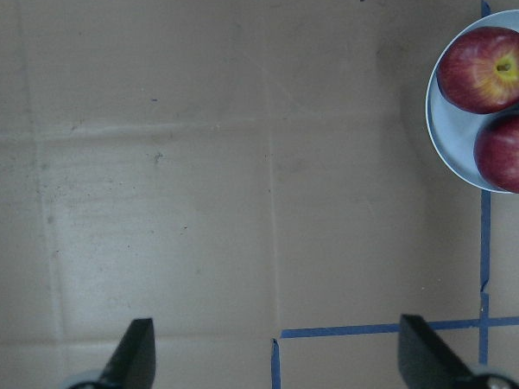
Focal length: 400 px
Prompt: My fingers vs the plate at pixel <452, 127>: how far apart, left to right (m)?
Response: 0.204 meters right

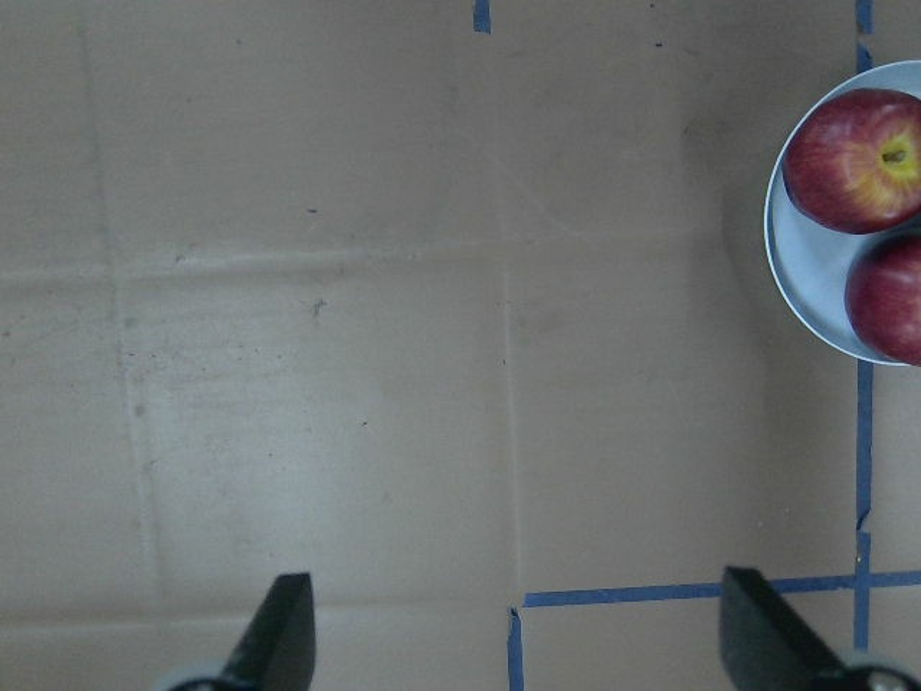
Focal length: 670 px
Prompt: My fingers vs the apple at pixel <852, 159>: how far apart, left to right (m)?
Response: 0.192 meters right

